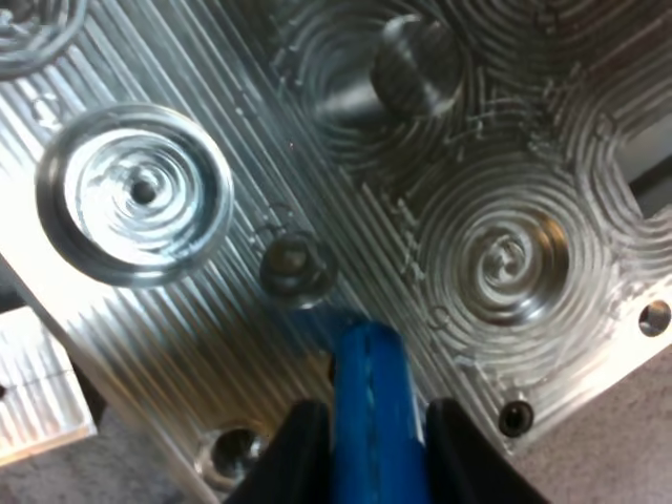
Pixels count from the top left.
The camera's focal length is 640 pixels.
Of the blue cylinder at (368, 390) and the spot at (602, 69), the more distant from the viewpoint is the spot at (602, 69).
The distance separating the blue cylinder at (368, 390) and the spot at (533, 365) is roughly 6.9 centimeters.
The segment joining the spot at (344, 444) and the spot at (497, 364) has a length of 7.5 centimeters.
